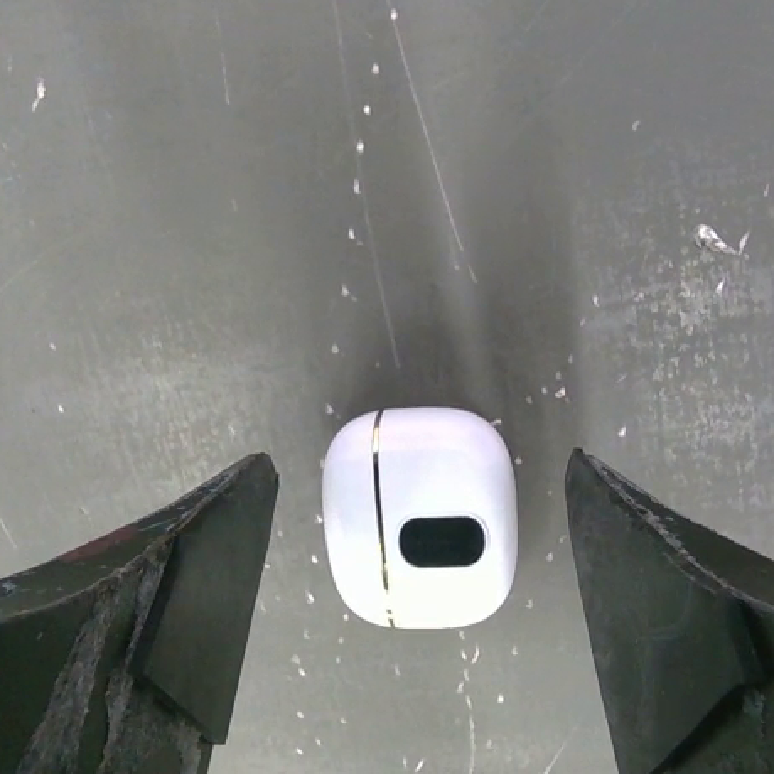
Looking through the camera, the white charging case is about 14.2 cm away.
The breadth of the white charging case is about 4.2 cm.
